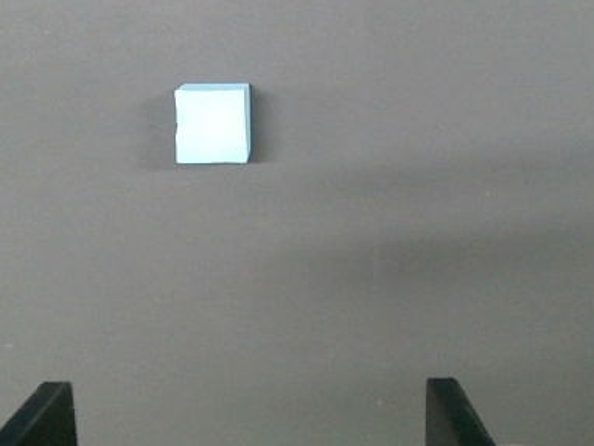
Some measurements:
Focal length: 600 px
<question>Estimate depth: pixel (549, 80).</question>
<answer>Roughly 546 millimeters.</answer>
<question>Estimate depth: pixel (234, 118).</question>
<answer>Roughly 491 millimeters.</answer>
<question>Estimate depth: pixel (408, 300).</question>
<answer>Roughly 611 millimeters.</answer>
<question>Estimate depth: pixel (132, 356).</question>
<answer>Roughly 624 millimeters.</answer>
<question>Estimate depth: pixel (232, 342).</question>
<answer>Roughly 621 millimeters.</answer>
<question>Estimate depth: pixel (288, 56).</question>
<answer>Roughly 535 millimeters.</answer>
